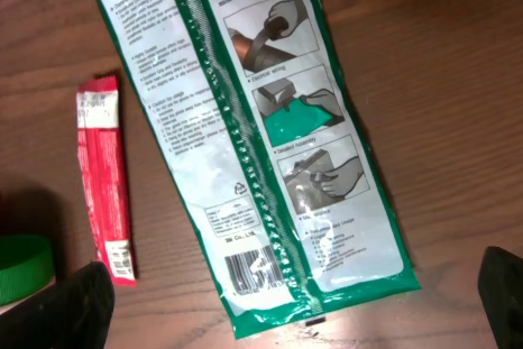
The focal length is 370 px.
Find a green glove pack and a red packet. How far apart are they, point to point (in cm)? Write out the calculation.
Green glove pack: at (213, 16), depth ≈ 22.4 cm
Red packet: at (99, 94), depth ≈ 24.6 cm
Difference in the image plane ≈ 9.4 cm
Depth difference = 24.6 - 22.4 = 2.2 cm
Distance = √(difference in the image plane² + depth difference²) = √(9.4² + 2.2²) = 9.7 cm
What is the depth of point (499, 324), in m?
0.09
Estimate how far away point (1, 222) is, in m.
0.28
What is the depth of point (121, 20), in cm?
23.6
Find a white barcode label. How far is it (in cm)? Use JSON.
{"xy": [256, 276], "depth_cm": 25.4}
